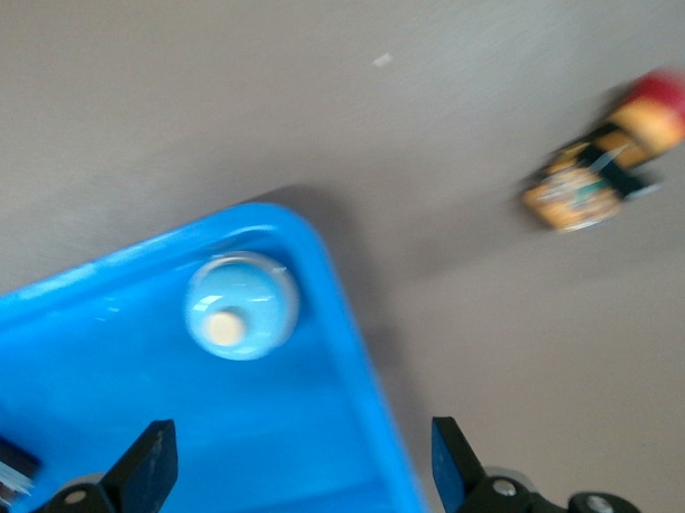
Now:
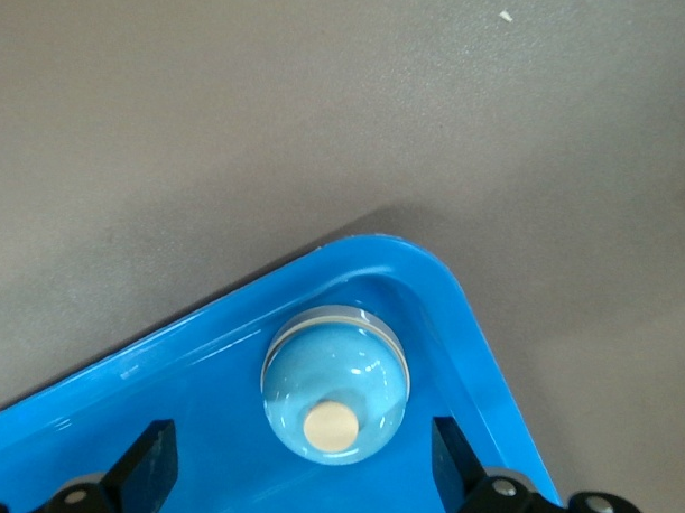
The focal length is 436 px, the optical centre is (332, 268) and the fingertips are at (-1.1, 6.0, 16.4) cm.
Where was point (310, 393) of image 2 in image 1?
[217, 307]
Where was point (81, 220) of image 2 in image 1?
[77, 167]
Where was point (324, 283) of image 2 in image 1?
[231, 232]
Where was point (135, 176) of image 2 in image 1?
[116, 141]
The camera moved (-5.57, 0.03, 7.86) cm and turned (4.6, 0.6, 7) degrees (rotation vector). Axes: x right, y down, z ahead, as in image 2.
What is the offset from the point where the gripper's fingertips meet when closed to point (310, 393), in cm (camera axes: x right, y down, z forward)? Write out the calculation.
Match in image 1: (217, 307)
Lens distortion: small
Without the rotation = (217, 307) rotated by (-4.6, -0.6, -7) degrees = (219, 357)
Disparity in x = 219 - 310 = -91 px
Pixels from centre = 219 - 332 = -113 px
Depth = (focal length · move right - pixels from centre · move ahead) / disparity = (436 · (-5.57) - (-113) · 7.86) / (-91) = (-2428.52 - (-888.18)) / (-91) = -1540.34 / (-91) = 16.9 cm
Right of the camera = (x - centre x) · depth / focal length = (310 - 332) · 16.9 / 436 = -0.9 cm
Down from the camera = (y - centre y) · depth / focal length = (393 - 268) · 16.9 / 436 = 4.8 cm
Offset = (right, down, depth) - fingertips = (-0.9, 4.8, 16.9) - (-1.1, 6.0, 16.4) = (0.2, -1.2, 0.5) cm
Between the fingers? maybe
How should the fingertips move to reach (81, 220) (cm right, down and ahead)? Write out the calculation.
Match in image 1: (77, 167)
Lens distortion: small, but the parallax is too slight for a reliable depth
Depth by eye ≈ 18.7 cm
Right of the camera = (x - centre x) · depth / focal length = (81 - 332) · 18.7 / 436 = -10.8 cm
Down from the camera = (y - centre y) · depth / focal length = (220 - 268) · 18.7 / 436 = -2.1 cm
Offset = (right, down, depth) - fingertips = (-10.8, -2.1, 18.7) - (-1.1, 6.0, 16.4) = (-9.7, -8.1, 2.3) cm
Between the fingers? no
